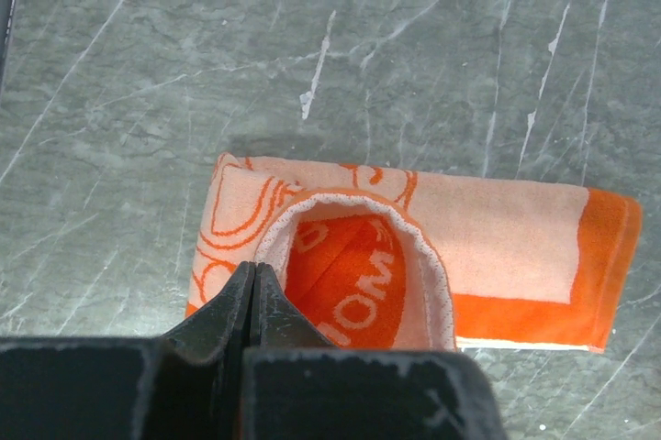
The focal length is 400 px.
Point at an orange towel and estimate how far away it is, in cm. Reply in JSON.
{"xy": [428, 261], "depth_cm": 15.2}
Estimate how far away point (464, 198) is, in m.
0.39
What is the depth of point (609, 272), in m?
0.40
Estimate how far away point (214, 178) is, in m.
0.37
